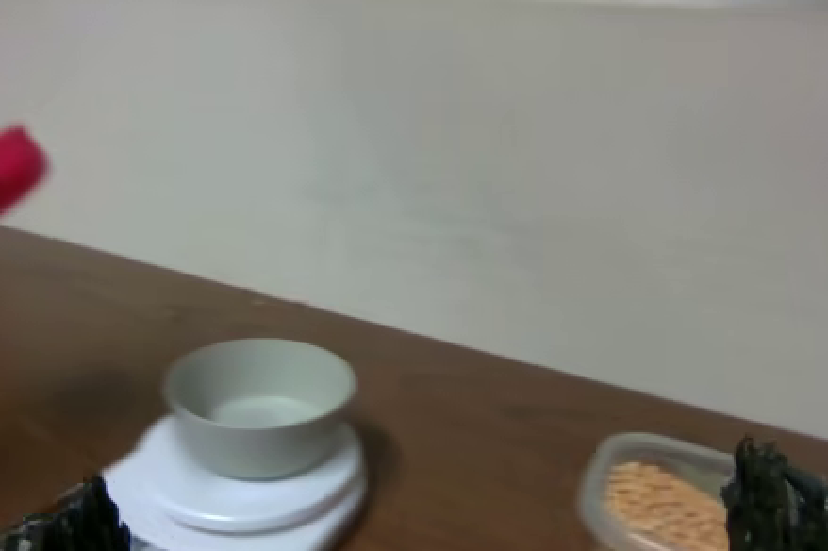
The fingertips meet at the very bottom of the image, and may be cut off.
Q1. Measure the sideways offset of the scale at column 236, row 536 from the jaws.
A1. Should be 100mm left.

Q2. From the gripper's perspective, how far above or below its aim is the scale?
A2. A correction of 194mm down.

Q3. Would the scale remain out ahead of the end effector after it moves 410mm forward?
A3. No

